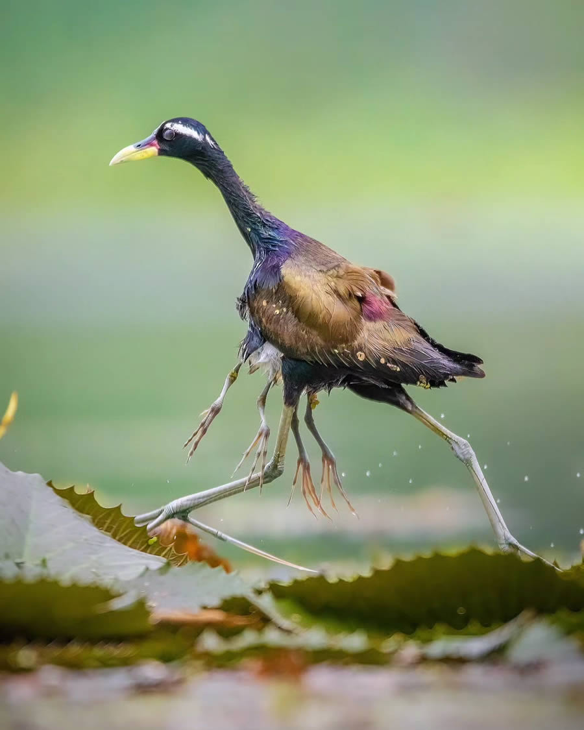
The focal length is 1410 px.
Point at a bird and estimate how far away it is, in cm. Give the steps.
Location: (315, 332)
Edges: (161, 124), (541, 559)
Span in pixels = sqrt((541 - 161)**2 + (559 - 124)**2) = 578 px
Physical span ~ 35.0 cm
Distance from the camera = focal length * physical span / span in pixels = 1410 * 35.0 / 578 = 85.4 cm
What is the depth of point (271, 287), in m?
0.862
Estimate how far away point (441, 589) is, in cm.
49.4
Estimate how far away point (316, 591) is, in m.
0.502
